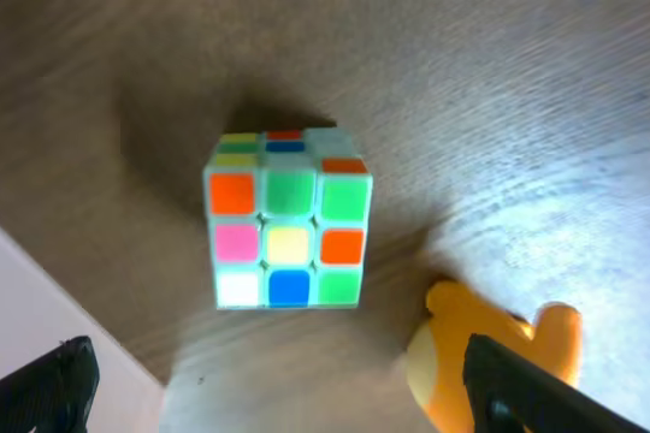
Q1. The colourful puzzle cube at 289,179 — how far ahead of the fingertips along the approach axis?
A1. About 5.1 centimeters

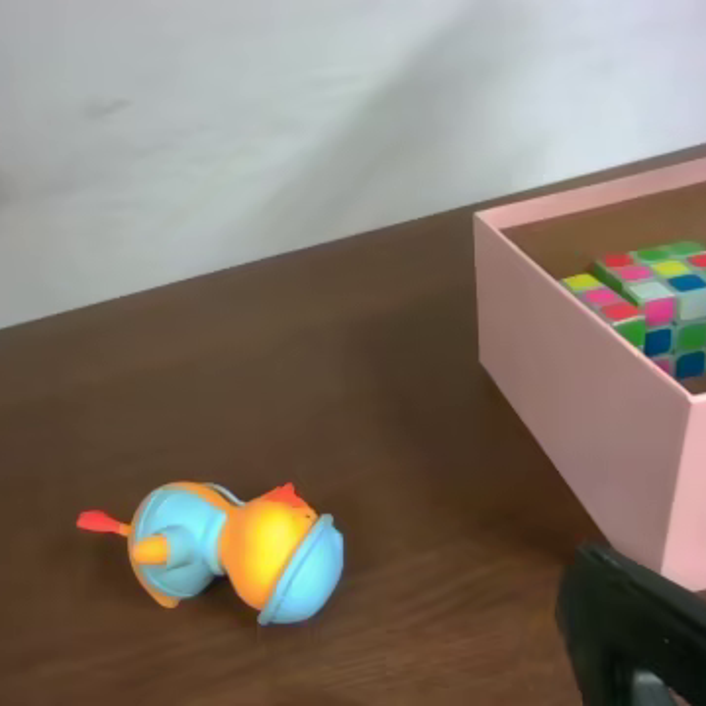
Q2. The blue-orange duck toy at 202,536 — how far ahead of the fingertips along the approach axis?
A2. About 14.3 centimeters

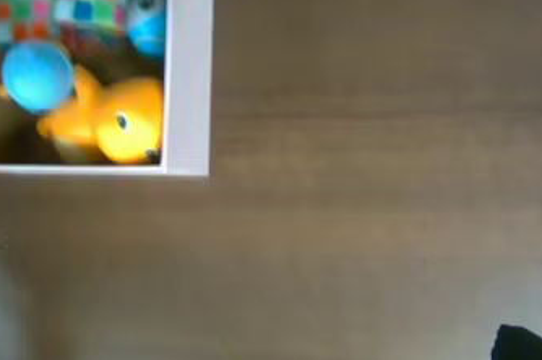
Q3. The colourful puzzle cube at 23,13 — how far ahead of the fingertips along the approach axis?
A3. About 39.0 centimeters

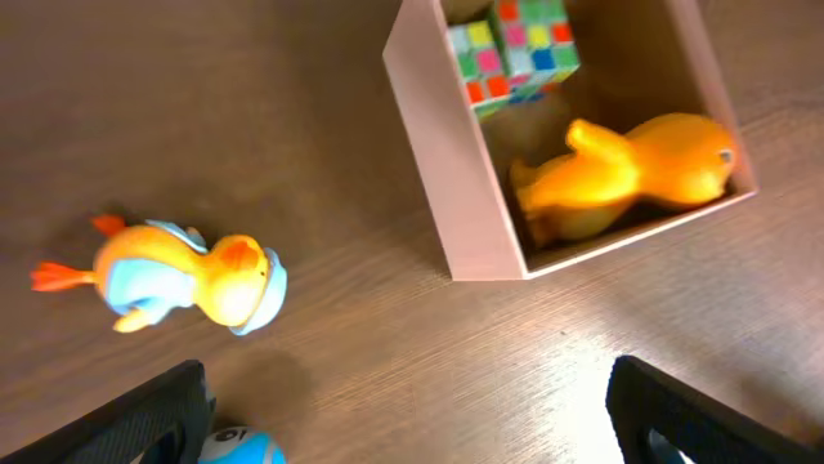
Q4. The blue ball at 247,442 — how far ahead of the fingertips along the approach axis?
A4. About 8.7 centimeters

